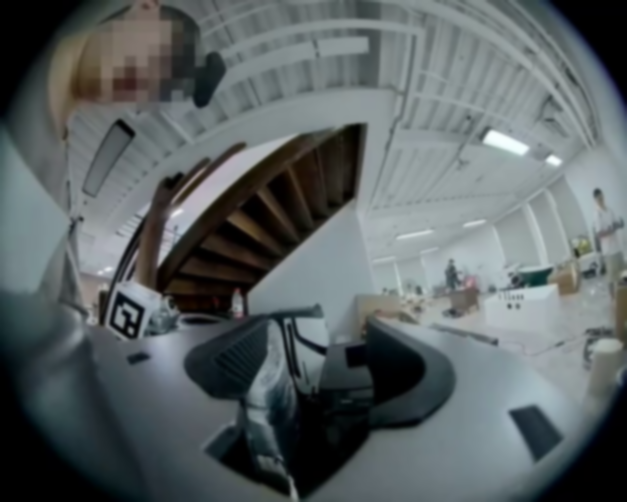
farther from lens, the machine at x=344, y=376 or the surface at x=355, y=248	The surface at x=355, y=248.
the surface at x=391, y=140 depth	1042 millimetres.
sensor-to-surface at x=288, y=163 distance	902 millimetres.
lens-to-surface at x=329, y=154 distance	1209 millimetres.
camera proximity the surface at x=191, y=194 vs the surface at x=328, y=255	The surface at x=191, y=194.
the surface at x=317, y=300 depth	1894 millimetres.
